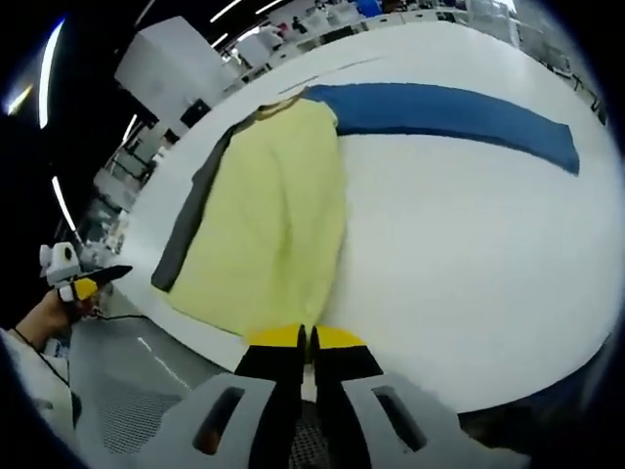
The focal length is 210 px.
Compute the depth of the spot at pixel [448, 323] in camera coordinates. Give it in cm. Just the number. 9.0
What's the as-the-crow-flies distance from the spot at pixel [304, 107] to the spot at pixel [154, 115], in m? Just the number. 3.607
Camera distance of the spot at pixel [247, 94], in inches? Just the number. 27.3
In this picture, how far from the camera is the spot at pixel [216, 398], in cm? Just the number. 4.7
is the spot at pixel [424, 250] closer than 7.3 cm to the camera no
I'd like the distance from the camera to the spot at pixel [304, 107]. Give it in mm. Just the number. 302
